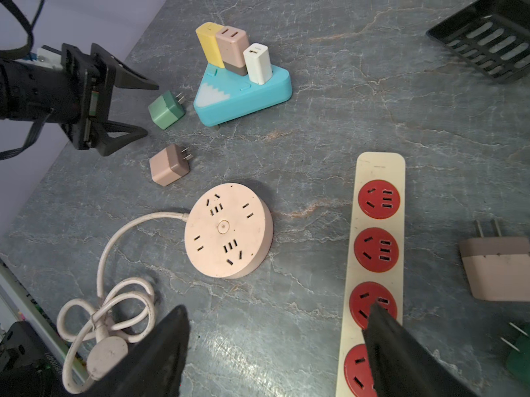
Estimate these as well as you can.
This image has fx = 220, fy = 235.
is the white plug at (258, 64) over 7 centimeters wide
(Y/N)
N
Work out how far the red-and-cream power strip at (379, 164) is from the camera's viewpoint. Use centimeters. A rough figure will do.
23
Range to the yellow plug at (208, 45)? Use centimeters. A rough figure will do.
30
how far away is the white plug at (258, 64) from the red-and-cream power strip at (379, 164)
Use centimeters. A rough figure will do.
18
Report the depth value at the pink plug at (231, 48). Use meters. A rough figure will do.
0.28
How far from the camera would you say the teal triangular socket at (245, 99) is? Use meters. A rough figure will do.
0.29
